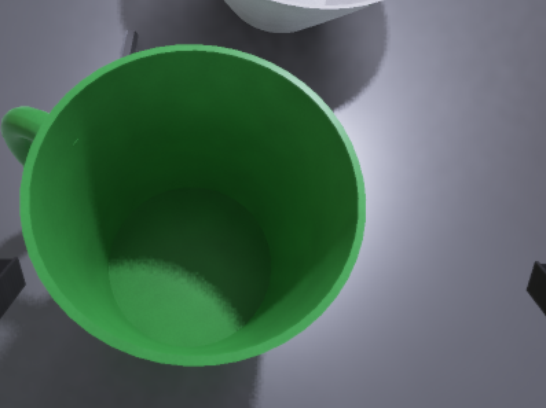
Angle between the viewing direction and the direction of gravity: 23°
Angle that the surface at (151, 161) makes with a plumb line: 4°
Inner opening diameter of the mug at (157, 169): 88 mm
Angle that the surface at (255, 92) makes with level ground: 86°
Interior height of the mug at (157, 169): 96 mm
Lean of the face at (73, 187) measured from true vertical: 4°
